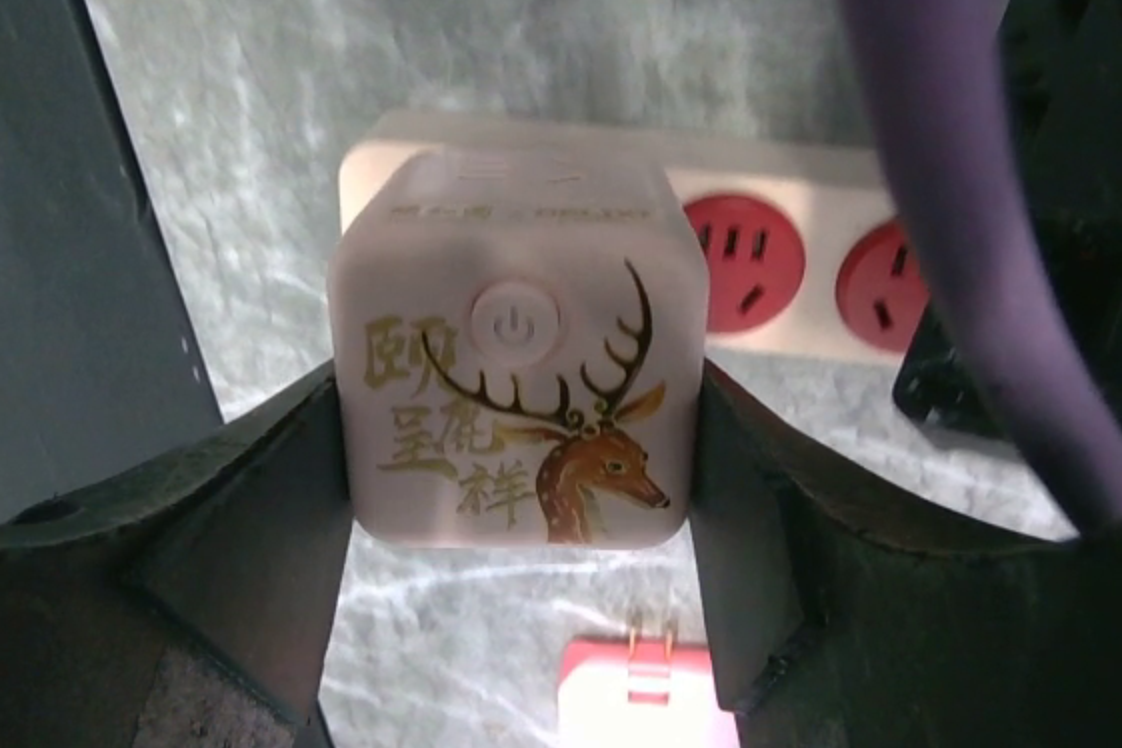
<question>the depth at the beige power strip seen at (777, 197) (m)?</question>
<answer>Approximately 0.176 metres.</answer>
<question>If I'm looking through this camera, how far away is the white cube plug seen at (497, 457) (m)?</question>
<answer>I'd say 0.121 metres.</answer>
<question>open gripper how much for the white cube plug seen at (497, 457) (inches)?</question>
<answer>2.2 inches, roughly.</answer>
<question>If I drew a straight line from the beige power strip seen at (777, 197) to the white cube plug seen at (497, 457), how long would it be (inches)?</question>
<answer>roughly 3.6 inches</answer>
